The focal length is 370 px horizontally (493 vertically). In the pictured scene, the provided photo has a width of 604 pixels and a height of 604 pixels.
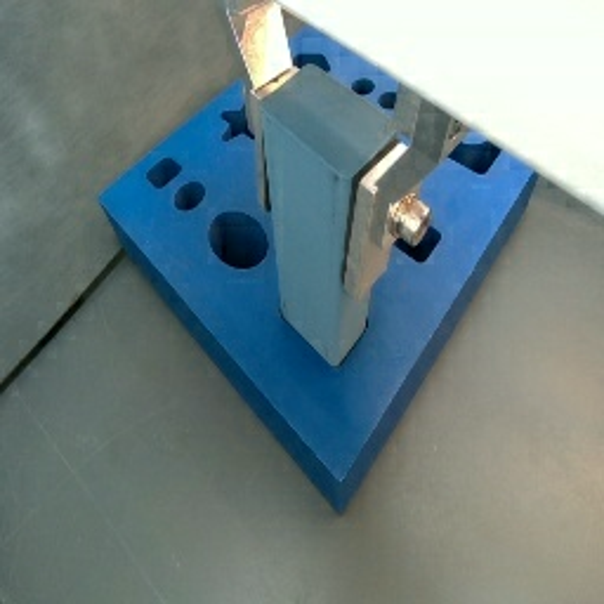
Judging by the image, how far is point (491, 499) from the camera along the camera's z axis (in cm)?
19.7

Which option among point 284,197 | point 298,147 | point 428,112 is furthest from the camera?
point 284,197

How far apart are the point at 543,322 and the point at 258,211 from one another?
19.6 centimetres

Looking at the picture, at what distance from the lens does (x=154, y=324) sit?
274 millimetres

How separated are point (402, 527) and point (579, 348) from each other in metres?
0.144

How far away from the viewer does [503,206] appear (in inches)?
8.80

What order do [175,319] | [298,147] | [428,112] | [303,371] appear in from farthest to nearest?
1. [175,319]
2. [303,371]
3. [298,147]
4. [428,112]

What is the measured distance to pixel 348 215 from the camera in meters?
0.125

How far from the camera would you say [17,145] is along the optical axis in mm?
266

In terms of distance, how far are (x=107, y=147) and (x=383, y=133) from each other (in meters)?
0.264

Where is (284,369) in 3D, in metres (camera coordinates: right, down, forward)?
(-0.005, 0.025, 0.190)

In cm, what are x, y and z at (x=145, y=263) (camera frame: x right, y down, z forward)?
(-10.4, -2.2, 25.5)

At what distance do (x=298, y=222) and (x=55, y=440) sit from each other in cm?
20.5

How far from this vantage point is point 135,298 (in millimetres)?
288

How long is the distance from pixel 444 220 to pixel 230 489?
0.175 meters

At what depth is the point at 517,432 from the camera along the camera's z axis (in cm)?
21.1

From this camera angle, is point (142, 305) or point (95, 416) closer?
point (95, 416)

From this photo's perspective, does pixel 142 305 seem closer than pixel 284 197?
No

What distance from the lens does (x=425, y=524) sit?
0.195 metres

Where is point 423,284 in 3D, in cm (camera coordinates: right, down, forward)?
(7.1, -0.8, 20.4)

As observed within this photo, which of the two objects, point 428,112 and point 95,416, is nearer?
point 428,112

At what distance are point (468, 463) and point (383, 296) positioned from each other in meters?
0.086

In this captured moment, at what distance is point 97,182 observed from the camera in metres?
0.298
